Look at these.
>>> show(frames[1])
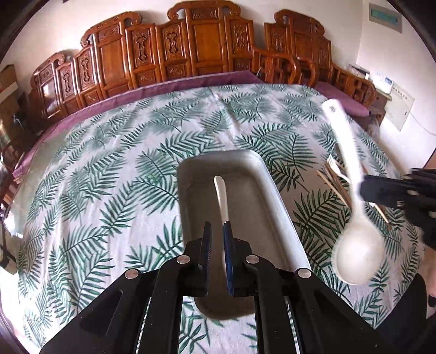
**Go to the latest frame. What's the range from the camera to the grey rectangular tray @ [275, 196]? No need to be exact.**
0.20m, roughly.

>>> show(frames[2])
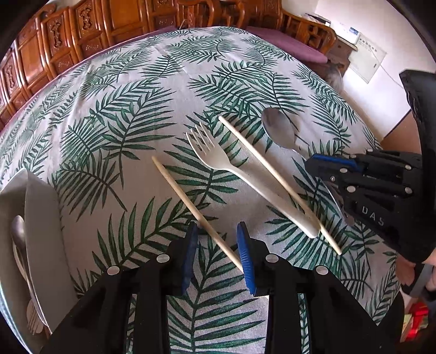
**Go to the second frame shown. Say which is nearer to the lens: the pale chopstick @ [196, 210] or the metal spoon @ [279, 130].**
Closer: the pale chopstick

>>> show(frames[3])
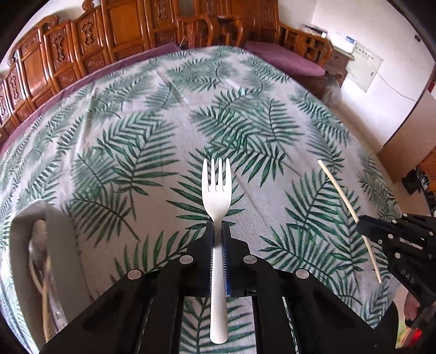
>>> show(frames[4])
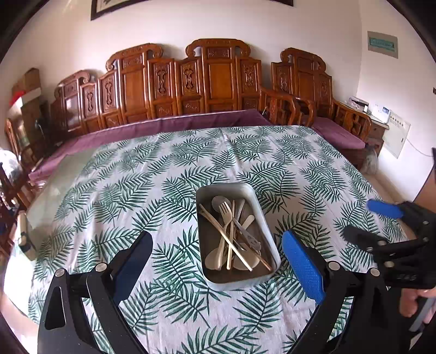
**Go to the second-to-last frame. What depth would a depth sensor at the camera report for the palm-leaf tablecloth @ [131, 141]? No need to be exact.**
Roughly 0.21m.

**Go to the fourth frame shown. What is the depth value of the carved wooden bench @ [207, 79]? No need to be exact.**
Estimated at 1.14m.

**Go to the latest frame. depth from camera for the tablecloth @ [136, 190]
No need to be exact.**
It's about 0.43m away.

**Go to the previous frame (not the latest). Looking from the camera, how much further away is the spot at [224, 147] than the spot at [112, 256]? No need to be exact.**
The spot at [224, 147] sits 0.07m further back.

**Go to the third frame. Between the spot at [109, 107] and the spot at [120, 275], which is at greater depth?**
The spot at [109, 107], it's more distant.

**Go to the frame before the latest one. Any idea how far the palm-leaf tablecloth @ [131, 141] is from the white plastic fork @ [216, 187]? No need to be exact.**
~0.16m

